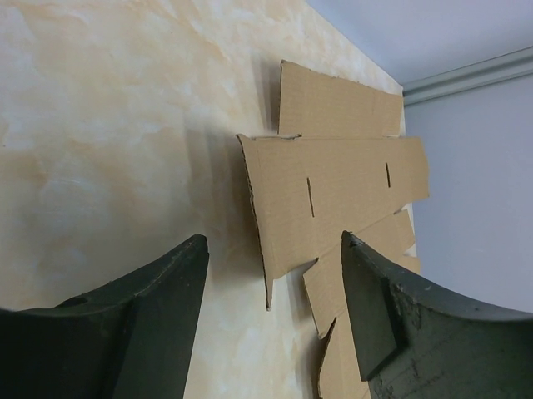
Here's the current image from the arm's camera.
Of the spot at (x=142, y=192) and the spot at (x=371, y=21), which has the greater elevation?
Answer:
the spot at (x=371, y=21)
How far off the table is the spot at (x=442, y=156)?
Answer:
~1.2 in
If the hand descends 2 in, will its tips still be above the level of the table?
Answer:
no
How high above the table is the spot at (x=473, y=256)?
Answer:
~2.4 in
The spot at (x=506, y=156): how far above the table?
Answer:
~4.3 in
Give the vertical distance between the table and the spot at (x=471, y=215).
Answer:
~2.4 in
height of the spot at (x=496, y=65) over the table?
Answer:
~4.2 in
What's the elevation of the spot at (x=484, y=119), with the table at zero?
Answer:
~3.4 in
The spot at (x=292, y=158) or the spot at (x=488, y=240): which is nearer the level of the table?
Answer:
the spot at (x=292, y=158)
